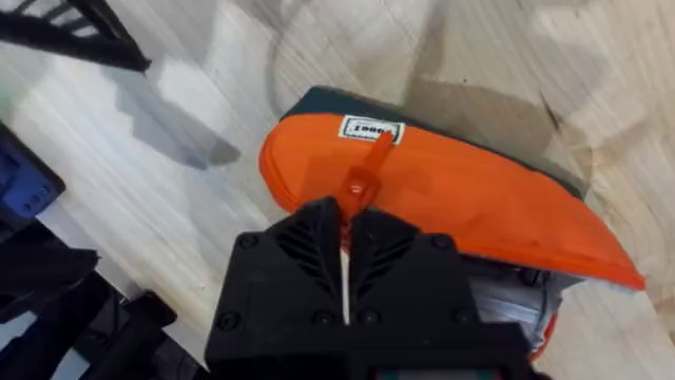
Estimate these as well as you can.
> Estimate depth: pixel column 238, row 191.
325mm
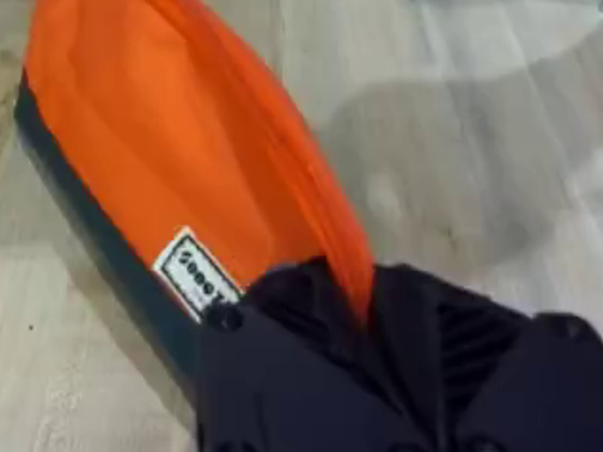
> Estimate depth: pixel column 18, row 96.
321mm
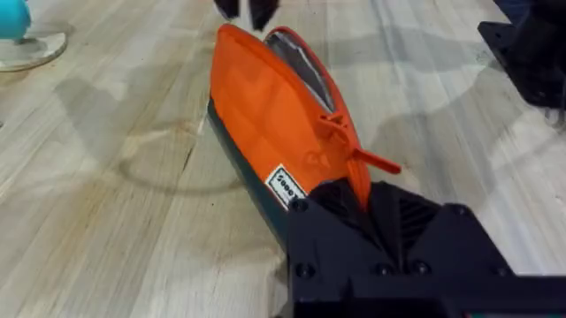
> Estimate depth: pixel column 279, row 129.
213mm
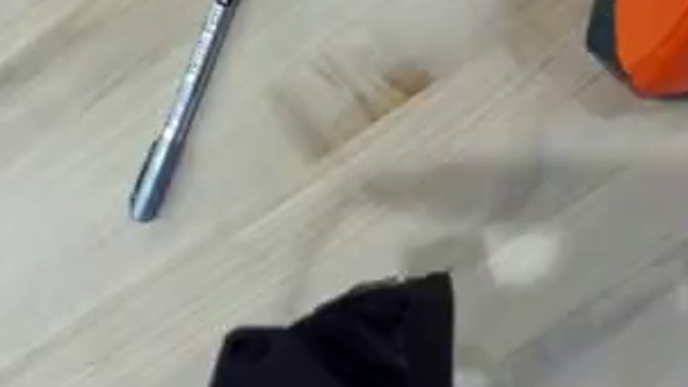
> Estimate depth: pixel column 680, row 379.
398mm
